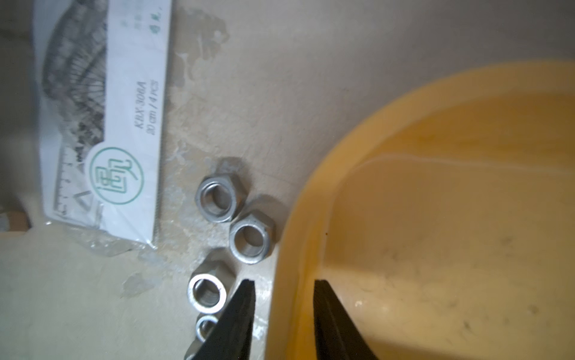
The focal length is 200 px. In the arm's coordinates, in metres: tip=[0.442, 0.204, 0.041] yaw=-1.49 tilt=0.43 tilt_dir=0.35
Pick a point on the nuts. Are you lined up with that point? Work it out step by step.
Nuts: at (251, 236)
Spot straight below the gripper: (290, 267)
Offset right in the picture ≈ -0.023 m
Offset up in the picture ≈ 0.017 m
Picture right, in the arm's axes = (cos(yaw), sin(yaw)) = (cos(-1.49), sin(-1.49)) = (0.081, -0.997)
Picture up, in the arm's axes = (-sin(yaw), cos(yaw)) = (0.997, 0.081)
Move = offset right * picture right + offset up * picture up = -0.023 * (0.081, -0.997) + 0.017 * (0.997, 0.081) = (0.015, 0.024) m
Target = tip + move = (0.442, 0.204) + (0.015, 0.024) = (0.457, 0.228) m
Length of the move = sqrt(0.015^2 + 0.024^2) = 0.028 m
Lined up (within 0.02 m)? 0.028 >= 0.02, so no
